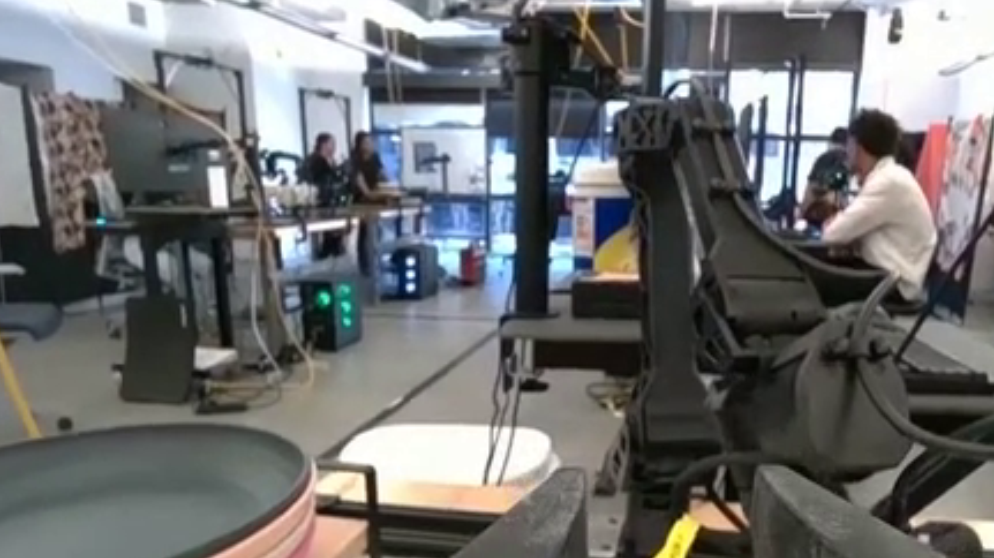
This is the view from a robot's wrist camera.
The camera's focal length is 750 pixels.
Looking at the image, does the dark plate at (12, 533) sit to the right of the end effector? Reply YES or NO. NO
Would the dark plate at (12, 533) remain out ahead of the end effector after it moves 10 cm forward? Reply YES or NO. YES
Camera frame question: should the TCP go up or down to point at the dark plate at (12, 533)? Down
